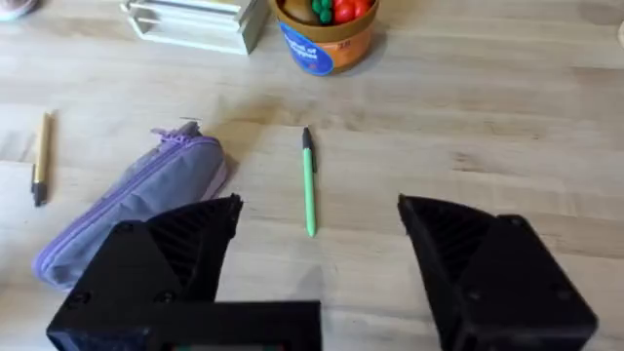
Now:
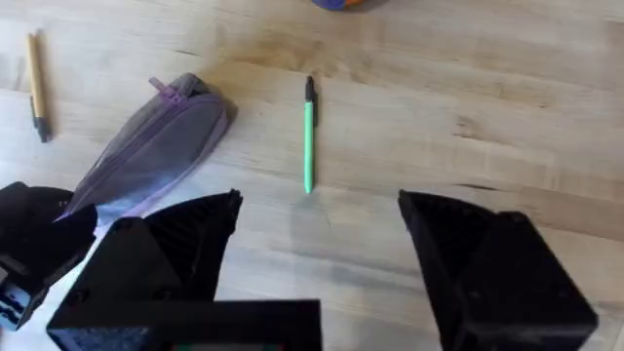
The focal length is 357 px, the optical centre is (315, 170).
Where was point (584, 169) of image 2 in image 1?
[597, 192]
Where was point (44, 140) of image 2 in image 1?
[37, 204]
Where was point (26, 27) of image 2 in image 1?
[44, 109]
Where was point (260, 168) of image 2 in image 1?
[259, 216]
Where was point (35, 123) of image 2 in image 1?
[32, 188]
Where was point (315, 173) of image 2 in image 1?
[317, 216]
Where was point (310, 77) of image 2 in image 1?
[307, 128]
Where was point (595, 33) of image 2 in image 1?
[563, 76]
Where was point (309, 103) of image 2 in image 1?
[307, 150]
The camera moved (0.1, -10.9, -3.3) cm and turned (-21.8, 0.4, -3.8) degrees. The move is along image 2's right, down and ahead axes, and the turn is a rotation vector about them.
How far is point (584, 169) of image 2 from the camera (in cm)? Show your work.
In image 1: (597, 192)
Lens distortion: small
With the camera's turn undone = (597, 192) rotated by (21.8, -0.4, 3.8) degrees = (607, 72)
Disparity in y = 72 - 169 = -97 px
Pixels from centre = 72 - 170 = -98 px
Depth = (focal length × move down - pixels from centre × move ahead) / disparity = (357 × (-10.9) - (-98) × (-3.3)) / (-97) = (-3891.3 - 323.4) / (-97) = -4214.7 / (-97) = 43.5 cm
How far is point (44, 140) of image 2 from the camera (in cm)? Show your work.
In image 1: (37, 204)
Lens distortion: small
With the camera's turn undone = (37, 204) rotated by (21.8, -0.4, 3.8) degrees = (22, 45)
Disparity in y = 45 - 140 = -95 px
Pixels from centre = 45 - 170 = -125 px
Depth = (focal length × move down - pixels from centre × move ahead) / disparity = (357 × (-10.9) - (-125) × (-3.3)) / (-95) = (-3891.3 - 412.5) / (-95) = -4303.8 / (-95) = 45.3 cm
